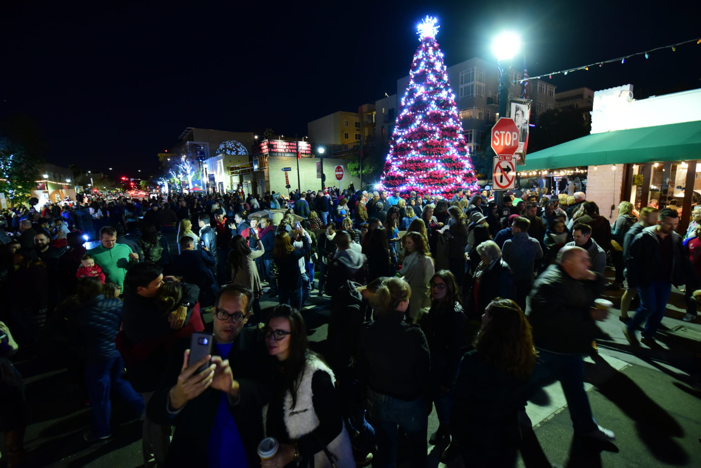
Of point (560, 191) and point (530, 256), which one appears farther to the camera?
point (560, 191)

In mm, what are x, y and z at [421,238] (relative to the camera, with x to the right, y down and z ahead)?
(970, 56, 4215)

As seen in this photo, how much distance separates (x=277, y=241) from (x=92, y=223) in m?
15.3

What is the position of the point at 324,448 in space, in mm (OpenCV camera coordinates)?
(-166, 1356, 1962)

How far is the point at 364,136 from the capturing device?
197 ft

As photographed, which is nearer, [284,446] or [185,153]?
[284,446]

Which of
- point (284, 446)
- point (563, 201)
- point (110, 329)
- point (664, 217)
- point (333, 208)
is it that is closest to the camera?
point (284, 446)

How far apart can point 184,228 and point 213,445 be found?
5960 millimetres

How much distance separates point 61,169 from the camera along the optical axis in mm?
74812

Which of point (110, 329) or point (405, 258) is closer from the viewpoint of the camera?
point (110, 329)

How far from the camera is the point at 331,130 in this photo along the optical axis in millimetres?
58375

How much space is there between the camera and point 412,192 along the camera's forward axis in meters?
19.2

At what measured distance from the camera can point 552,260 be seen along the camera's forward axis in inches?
213

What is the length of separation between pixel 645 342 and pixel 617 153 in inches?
286

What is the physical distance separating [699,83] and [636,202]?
792 cm

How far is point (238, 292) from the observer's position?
2.14 metres

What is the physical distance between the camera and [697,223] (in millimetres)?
5531

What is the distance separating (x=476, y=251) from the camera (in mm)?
5031

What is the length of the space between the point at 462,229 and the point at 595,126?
10830mm

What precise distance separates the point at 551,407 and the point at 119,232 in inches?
748

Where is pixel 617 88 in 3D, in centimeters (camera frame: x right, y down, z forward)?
(978, -532, 1138)

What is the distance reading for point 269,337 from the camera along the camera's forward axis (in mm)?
1932

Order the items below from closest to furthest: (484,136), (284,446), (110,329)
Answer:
(284,446) < (110,329) < (484,136)
